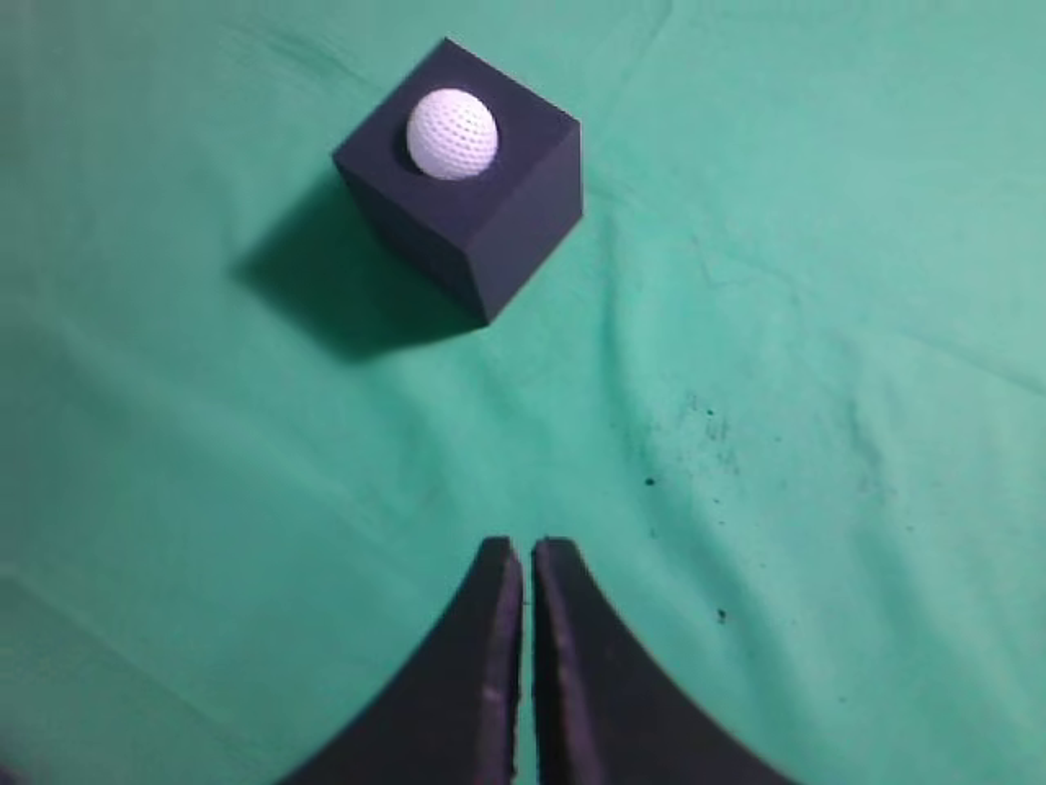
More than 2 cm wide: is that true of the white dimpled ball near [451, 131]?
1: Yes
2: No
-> 1
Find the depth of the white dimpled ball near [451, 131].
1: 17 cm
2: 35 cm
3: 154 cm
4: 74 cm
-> 2
